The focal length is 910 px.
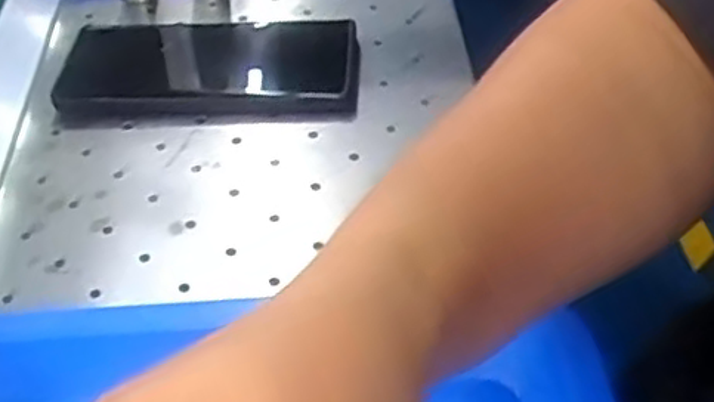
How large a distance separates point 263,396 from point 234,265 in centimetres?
23.3

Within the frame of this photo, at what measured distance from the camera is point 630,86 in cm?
30.0

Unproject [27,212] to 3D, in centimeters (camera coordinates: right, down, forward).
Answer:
(-15.9, 0.5, 42.9)

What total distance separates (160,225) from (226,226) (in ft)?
0.104

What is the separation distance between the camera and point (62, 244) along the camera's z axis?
41.3 cm

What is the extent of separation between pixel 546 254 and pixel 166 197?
0.738 feet

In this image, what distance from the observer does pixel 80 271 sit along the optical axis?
15.78 inches

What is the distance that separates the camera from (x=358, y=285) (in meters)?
0.202

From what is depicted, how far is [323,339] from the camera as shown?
18.6 centimetres

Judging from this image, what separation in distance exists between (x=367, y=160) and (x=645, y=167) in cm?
17.4

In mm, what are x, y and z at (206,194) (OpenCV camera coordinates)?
(-73, -3, 435)

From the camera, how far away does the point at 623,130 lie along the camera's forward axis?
295 mm

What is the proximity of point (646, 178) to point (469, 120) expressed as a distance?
0.205 ft

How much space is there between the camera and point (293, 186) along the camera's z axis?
436mm

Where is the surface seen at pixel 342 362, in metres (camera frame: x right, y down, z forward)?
(-0.003, 0.033, 0.185)

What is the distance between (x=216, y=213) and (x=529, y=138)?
0.192 m

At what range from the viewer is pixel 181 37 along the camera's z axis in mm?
519

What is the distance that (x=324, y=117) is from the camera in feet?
1.551
